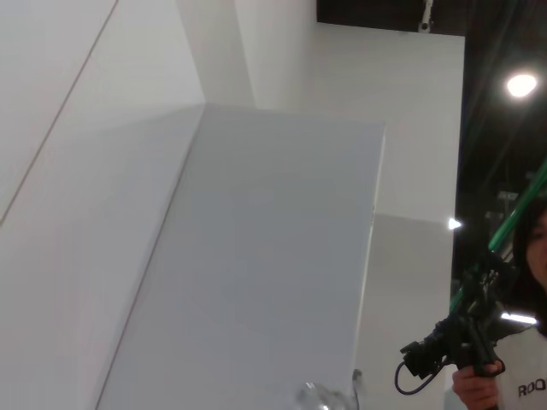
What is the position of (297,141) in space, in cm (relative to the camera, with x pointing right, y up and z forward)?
(6.1, 13.6, 107.4)

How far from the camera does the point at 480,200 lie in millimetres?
5280

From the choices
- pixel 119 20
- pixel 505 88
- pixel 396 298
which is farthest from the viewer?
pixel 505 88

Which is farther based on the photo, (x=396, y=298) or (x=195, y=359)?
(x=396, y=298)

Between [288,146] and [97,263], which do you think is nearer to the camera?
[97,263]

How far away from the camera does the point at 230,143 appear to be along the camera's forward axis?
1.08 m

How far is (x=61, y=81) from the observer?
621 mm

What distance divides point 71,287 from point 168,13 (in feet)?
1.58

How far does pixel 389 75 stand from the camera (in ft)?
8.45

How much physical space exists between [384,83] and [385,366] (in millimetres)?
1364

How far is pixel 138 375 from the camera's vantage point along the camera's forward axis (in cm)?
85.9

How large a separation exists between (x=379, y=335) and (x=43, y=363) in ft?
4.85

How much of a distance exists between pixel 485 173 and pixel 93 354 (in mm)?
4799

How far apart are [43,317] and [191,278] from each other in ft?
1.02

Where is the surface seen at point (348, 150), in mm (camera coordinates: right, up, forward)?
(164, 115, 1057)

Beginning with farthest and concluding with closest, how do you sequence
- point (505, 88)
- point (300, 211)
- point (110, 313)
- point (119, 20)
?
point (505, 88) → point (300, 211) → point (110, 313) → point (119, 20)

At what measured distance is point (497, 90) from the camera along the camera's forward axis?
13.668 ft

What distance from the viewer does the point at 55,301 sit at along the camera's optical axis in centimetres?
68.0

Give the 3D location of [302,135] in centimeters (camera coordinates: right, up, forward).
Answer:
(7.2, 15.0, 108.1)

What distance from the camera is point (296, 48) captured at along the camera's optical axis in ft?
7.51

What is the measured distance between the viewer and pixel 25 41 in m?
0.55

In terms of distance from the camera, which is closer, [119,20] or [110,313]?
[119,20]

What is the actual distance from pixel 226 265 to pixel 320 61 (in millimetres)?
1922
